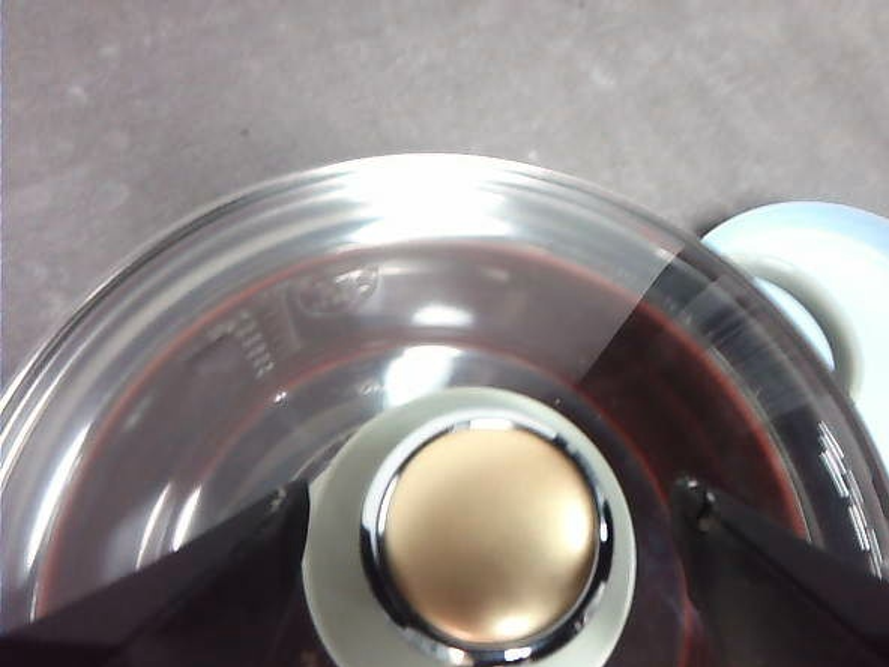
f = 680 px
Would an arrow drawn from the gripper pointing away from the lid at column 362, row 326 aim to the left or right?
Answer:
Right
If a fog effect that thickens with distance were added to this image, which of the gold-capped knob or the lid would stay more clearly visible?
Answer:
The gold-capped knob
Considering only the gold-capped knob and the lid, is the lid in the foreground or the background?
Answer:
The background
